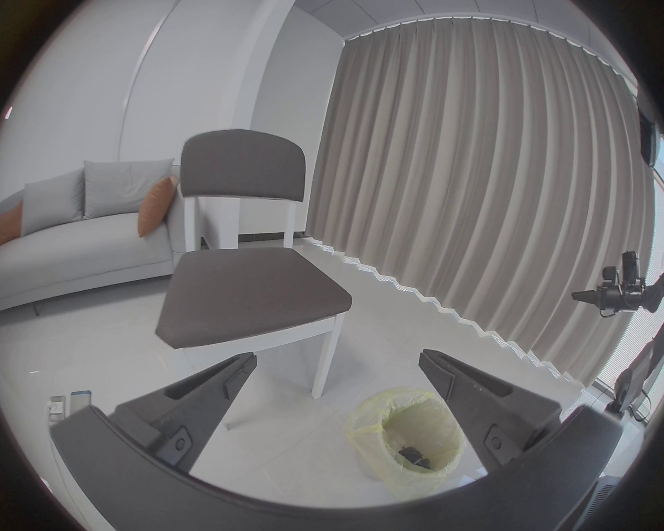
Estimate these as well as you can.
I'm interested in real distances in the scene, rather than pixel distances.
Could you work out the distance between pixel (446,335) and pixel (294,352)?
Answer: Around 94.0 cm.
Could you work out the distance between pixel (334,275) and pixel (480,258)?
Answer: Around 119.0 cm.
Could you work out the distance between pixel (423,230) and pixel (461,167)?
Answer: Around 60.6 cm.
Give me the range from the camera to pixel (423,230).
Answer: That's 138.3 cm.
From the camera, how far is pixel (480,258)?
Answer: The camera is 112.2 cm from pixel (480,258).
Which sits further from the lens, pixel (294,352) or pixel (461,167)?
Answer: Pixel (461,167) is deeper.
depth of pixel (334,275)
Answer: The depth is 154.0 cm.
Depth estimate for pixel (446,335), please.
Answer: That's 99.0 cm.
